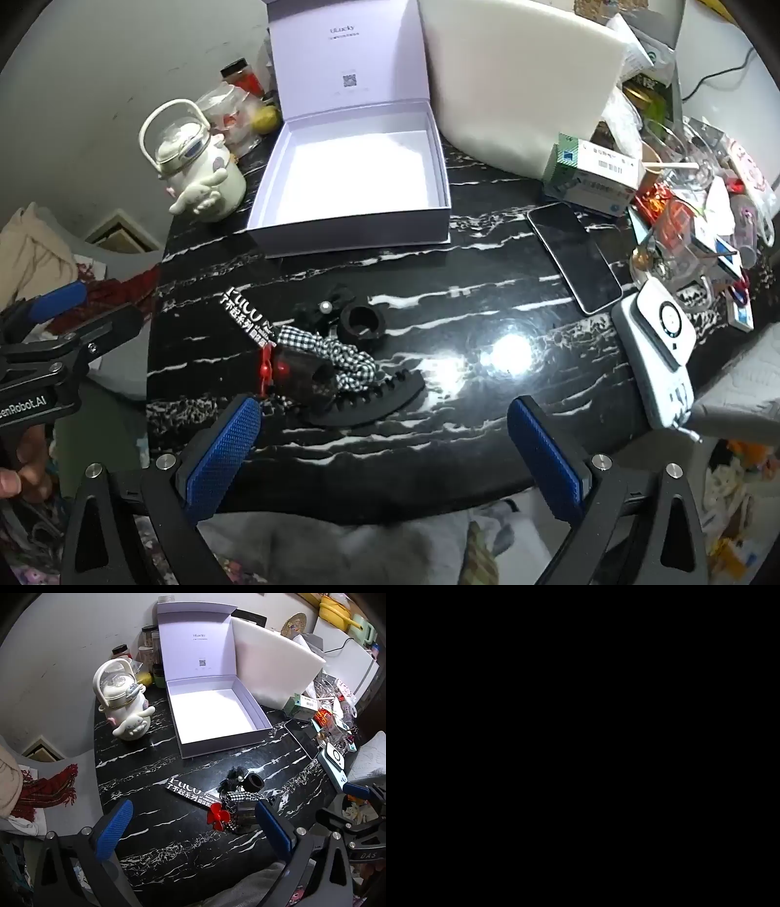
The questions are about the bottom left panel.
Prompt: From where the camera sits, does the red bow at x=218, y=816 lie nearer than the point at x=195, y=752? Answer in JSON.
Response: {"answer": true}

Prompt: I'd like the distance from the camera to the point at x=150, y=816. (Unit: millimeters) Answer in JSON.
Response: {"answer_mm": 274}

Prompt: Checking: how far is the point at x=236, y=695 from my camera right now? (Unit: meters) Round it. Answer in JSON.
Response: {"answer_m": 0.44}

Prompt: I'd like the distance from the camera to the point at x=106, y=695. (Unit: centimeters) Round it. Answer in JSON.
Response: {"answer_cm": 23}

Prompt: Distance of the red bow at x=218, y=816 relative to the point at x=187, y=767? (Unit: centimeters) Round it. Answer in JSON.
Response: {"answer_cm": 13}

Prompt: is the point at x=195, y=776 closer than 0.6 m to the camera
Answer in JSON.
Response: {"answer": true}

